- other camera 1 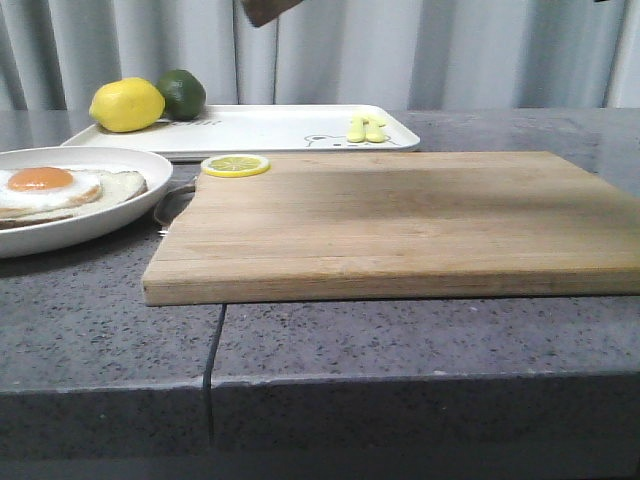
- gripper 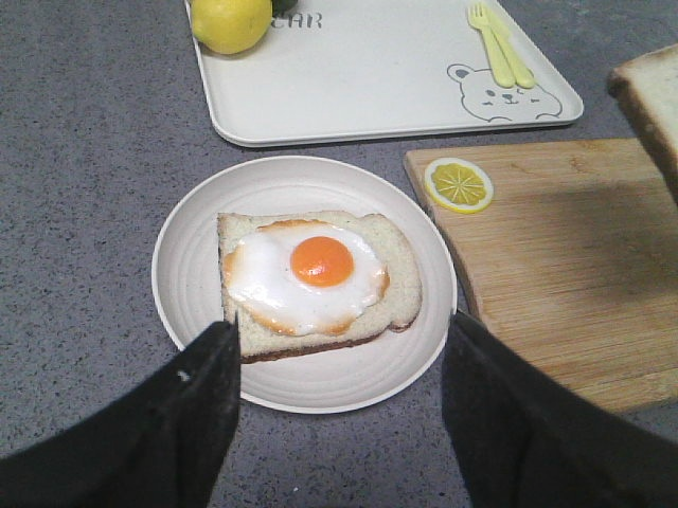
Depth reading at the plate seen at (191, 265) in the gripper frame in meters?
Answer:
It's 0.347 meters away.
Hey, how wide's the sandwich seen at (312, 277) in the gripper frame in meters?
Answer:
Roughly 0.132 meters.
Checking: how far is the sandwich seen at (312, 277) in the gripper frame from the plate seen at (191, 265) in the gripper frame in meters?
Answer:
They're about 0.083 meters apart.
